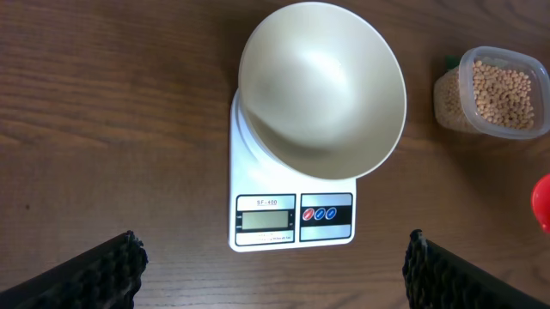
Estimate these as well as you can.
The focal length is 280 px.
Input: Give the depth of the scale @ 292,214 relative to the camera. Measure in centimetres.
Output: roughly 32 cm
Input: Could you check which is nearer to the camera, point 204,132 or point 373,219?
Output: point 204,132
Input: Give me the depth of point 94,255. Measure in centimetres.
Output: roughly 8 cm
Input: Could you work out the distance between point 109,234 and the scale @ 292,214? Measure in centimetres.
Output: roughly 19 cm
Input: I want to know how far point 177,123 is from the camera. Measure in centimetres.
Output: roughly 31 cm
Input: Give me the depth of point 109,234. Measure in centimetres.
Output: roughly 27 cm
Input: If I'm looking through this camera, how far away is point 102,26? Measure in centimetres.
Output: roughly 29 cm
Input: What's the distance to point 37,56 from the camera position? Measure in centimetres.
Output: roughly 27 cm
